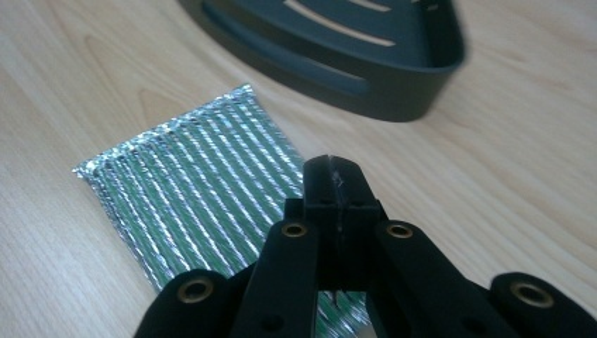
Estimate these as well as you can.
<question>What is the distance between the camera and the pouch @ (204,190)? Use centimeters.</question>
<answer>15.0 centimeters</answer>
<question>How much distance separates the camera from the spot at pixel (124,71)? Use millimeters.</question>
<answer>180 millimeters</answer>
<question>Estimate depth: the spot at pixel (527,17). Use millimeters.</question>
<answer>256 millimeters</answer>
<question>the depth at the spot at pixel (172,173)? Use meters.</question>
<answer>0.152 meters</answer>
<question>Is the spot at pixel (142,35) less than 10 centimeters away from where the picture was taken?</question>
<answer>nope</answer>
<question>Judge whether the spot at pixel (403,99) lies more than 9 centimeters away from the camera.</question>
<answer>yep</answer>
